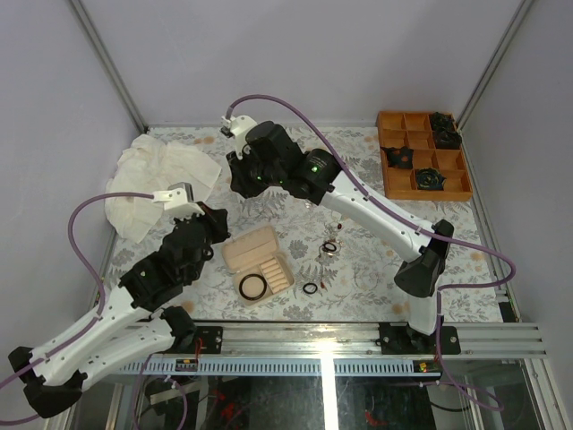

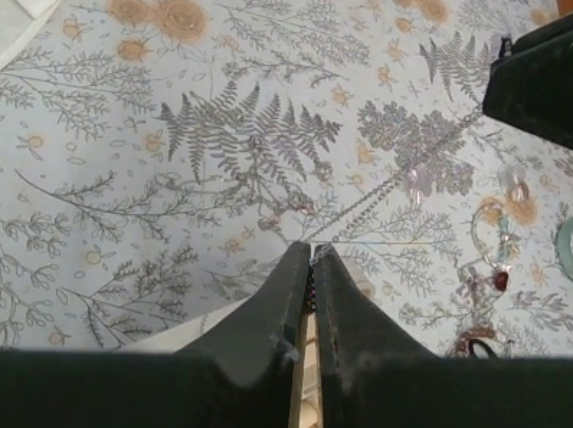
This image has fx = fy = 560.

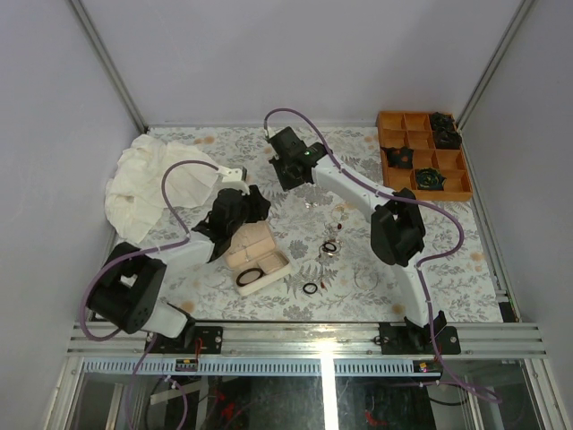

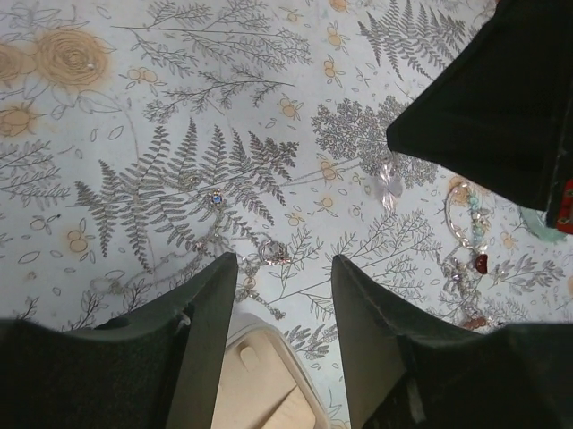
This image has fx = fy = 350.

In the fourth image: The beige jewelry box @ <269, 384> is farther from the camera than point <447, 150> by 4.7 centimetres.
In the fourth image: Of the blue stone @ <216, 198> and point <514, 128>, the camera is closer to point <514, 128>.
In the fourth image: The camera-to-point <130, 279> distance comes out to 20.9 centimetres.
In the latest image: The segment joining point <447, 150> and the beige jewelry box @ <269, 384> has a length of 15.2 centimetres.
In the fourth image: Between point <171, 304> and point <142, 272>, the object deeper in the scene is point <142, 272>.
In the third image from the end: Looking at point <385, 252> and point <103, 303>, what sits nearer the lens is point <103, 303>.
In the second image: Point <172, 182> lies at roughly 41.3 centimetres from the camera.
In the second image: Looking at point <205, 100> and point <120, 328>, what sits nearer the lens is point <120, 328>.
